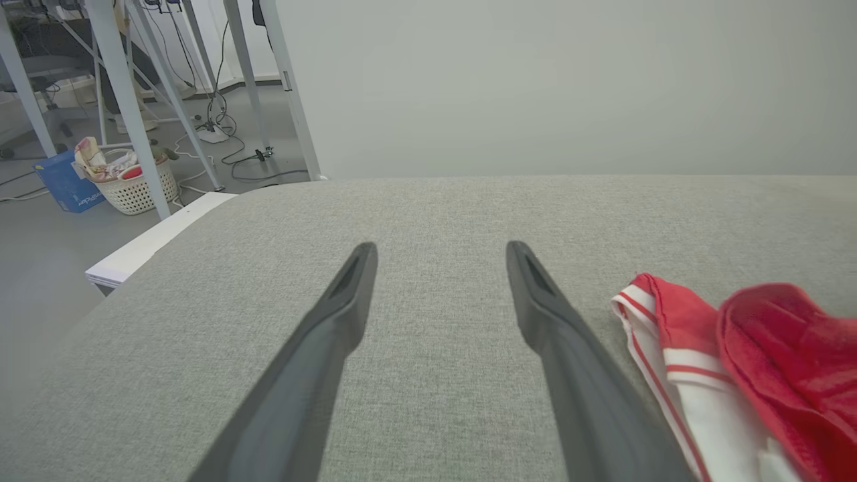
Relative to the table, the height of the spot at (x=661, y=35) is 109 mm.
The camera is 188 mm above the table.
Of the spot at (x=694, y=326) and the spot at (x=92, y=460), the spot at (x=92, y=460) is lower.
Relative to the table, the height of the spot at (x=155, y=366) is 0 mm.
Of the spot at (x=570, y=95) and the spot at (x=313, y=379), the spot at (x=570, y=95) is lower.
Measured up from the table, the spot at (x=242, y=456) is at 134 mm.
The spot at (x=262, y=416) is 134 mm above the table.
